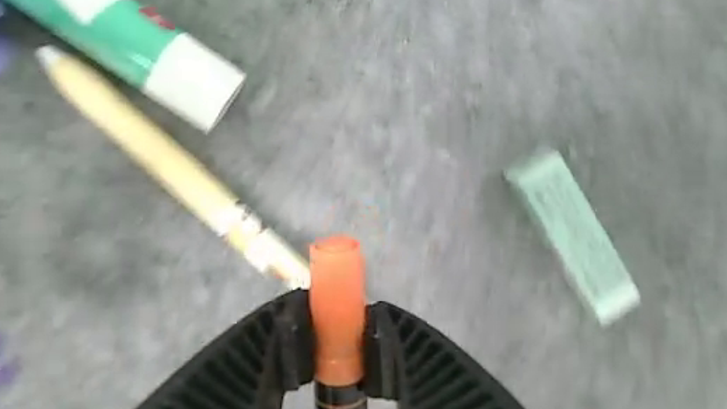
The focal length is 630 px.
(1) Can I get the width of the mint eraser?
Solution: 1.9 centimeters
(2) What's your best estimate of how long the mint eraser is?
Solution: 6.6 centimeters
(3) Tell me the distance from the viewpoint to the orange-capped pen.
Solution: 12.1 centimeters
